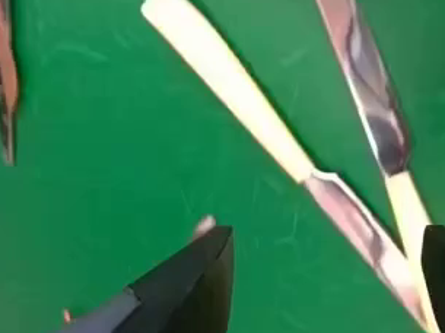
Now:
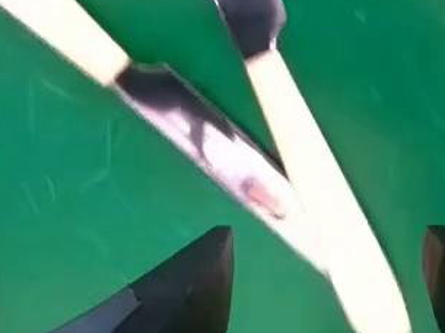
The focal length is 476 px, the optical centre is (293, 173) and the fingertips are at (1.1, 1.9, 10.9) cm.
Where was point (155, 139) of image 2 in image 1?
[326, 218]
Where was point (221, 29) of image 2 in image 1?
[375, 155]
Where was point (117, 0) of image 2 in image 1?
[316, 132]
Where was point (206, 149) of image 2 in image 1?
[357, 229]
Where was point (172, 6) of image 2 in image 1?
[347, 138]
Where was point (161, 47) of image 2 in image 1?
[337, 162]
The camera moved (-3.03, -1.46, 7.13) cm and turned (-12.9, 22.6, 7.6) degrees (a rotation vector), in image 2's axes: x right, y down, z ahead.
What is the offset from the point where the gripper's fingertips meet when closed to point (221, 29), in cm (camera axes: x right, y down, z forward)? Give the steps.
In image 1: (375, 155)
Lens distortion: small
Corrected for the turn = (375, 155) rotated by (12.9, -22.6, -7.6) degrees = (173, 44)
Shift in x = 173 - 221 = -48 px
Pixels from centre = 173 - 293 = -120 px
Depth = (focal length * move right - pixels from centre * move ahead) / shift = (476 * (-3.03) - (-120) * 7.13) / (-48) = (-1442.28 - (-855.6)) / (-48) = -586.68 / (-48) = 12.2 cm
Right of the camera = (x - centre x) * depth / focal length = (221 - 293) * 12.2 / 476 = -1.8 cm
Down from the camera = (y - centre y) * depth / focal length = (29 - 173) * 12.2 / 476 = -3.7 cm
Offset = (right, down, depth) - fingertips = (-1.8, -3.7, 12.2) - (1.1, 1.9, 10.9) = (-2.9, -5.6, 1.3) cm
Between the fingers? no
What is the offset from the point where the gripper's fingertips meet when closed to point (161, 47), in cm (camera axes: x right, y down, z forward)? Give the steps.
In image 1: (337, 162)
Lens distortion: small, but the shift is too small to rely on once the turn is undone
Estimated depth ~ 13.4 cm
Right of the camera = (x - centre x) * depth / focal length = (161 - 293) * 13.4 / 476 = -3.7 cm
Down from the camera = (y - centre y) * depth / focal length = (47 - 173) * 13.4 / 476 = -3.5 cm
Offset = (right, down, depth) - fingertips = (-3.7, -3.5, 13.4) - (1.1, 1.9, 10.9) = (-4.8, -5.4, 2.5) cm
Between the fingers? no
